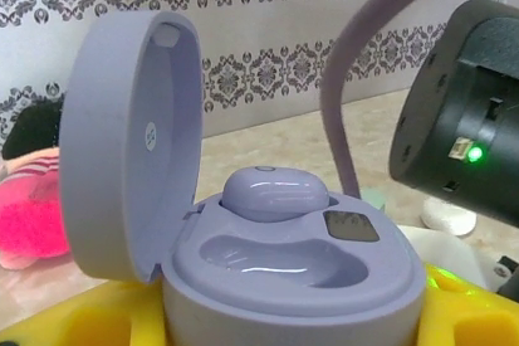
Which is further into the scene, the lavender charging case or the lavender earbud?
A. the lavender charging case
B. the lavender earbud
Answer: B
